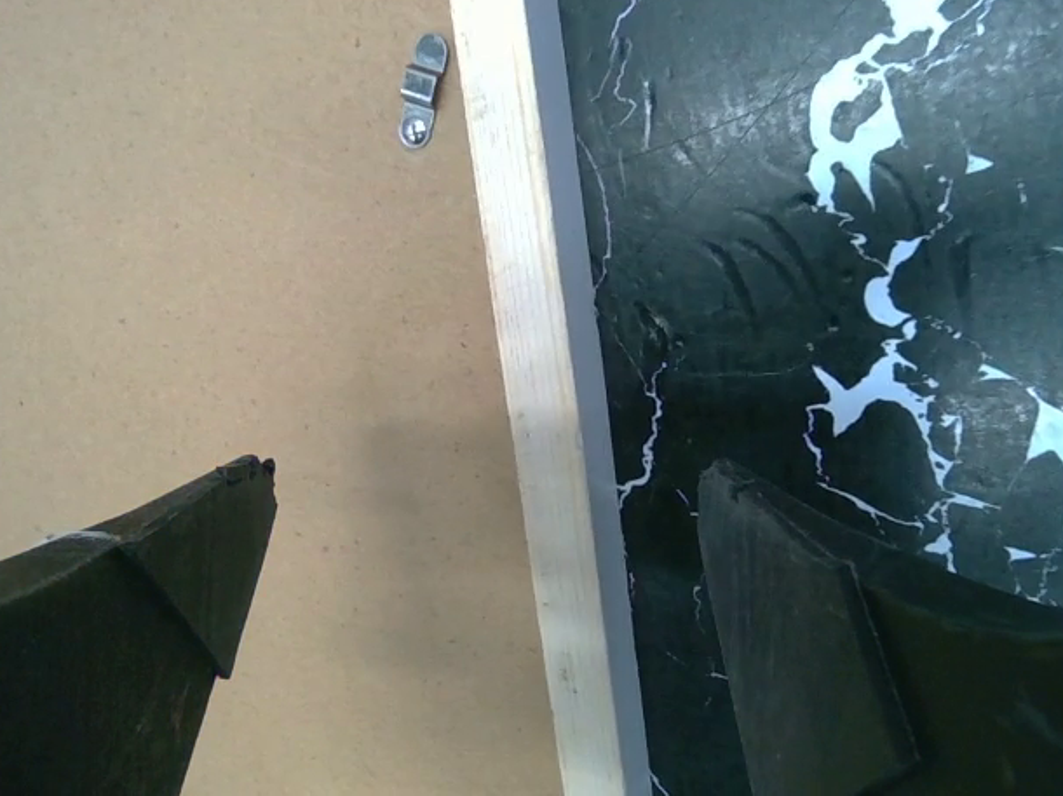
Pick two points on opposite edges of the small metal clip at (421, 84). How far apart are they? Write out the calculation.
Physical size ≈ 2.4 cm
Edges: (408, 148), (433, 33)
Apparent size = √((433 - 408)² + (148 - 33)²) = 118 px
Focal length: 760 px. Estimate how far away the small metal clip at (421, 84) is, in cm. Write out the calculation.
Depth = focal length × physical size / apparent size = 760 × 2.4 / 118 = 15.5 cm
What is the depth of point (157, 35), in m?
0.18
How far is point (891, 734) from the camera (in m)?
0.07
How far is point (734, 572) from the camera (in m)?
0.12
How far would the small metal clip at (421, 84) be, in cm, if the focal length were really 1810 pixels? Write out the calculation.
Depth = focal length × physical size / apparent size = 1810 × 2.4 / 118 = 36.8 cm
